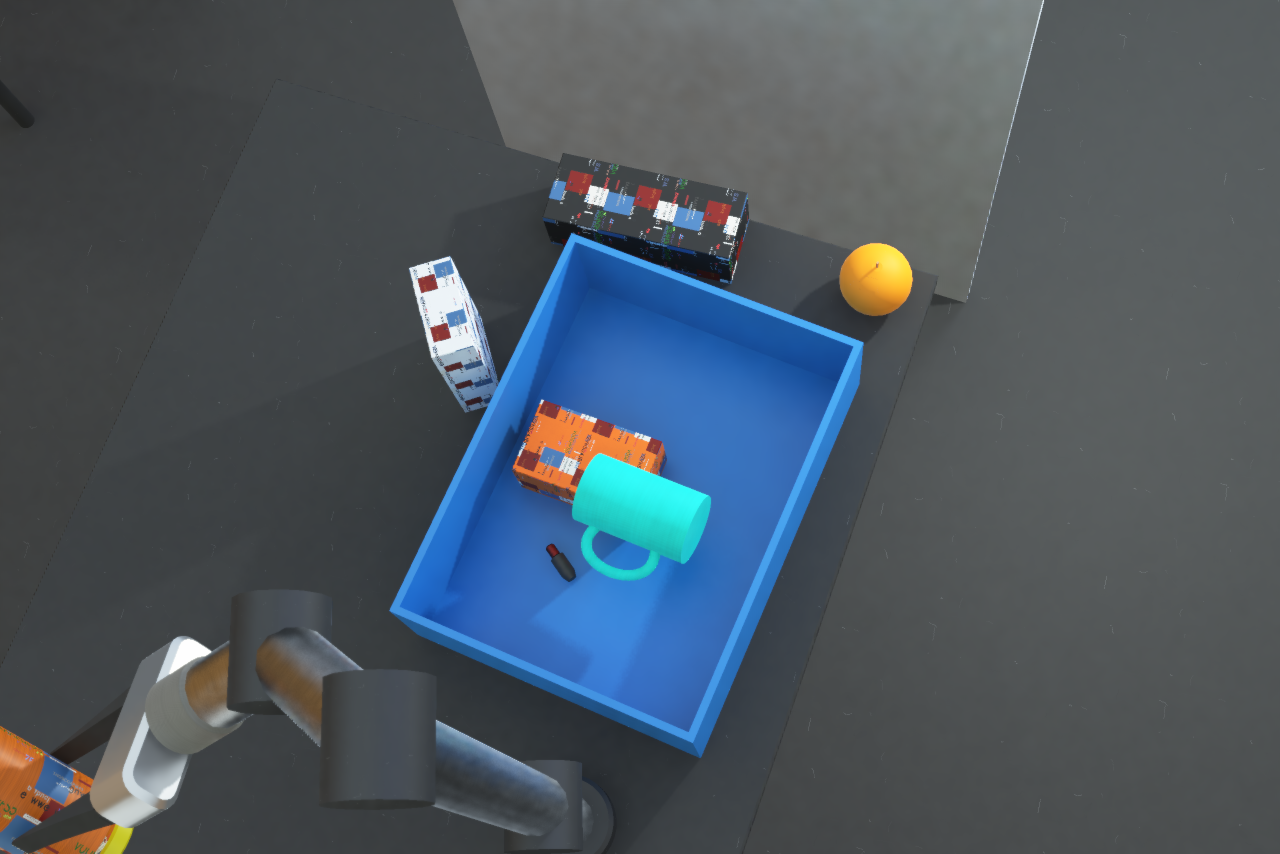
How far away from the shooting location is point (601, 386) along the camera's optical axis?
5.545 feet

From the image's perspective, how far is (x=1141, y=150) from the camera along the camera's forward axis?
267.7 centimetres

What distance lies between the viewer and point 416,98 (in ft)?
9.268

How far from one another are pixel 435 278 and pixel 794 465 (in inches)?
15.50

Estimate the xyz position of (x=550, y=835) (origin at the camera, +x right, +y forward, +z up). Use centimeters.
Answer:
(-7.2, 135.7, -33.0)

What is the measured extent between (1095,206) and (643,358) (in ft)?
4.040

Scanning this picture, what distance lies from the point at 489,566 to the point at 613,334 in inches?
10.53

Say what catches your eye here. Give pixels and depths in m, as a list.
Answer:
- plug (561, 563): 1.624 m
- box (649, 216): 1.672 m

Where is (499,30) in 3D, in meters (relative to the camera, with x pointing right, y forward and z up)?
(-0.194, 2.321, 0.549)

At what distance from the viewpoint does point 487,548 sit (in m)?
1.650

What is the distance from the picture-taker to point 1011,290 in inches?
103.41

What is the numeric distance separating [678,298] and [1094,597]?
1.112 m

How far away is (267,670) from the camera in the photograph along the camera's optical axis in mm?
1042

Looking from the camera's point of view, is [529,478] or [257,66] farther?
[257,66]

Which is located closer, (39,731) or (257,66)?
(39,731)

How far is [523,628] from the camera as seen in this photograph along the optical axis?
162.3 centimetres

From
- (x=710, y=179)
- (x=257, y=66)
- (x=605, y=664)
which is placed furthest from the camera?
(x=257, y=66)

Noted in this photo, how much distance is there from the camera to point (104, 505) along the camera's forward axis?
1704 mm
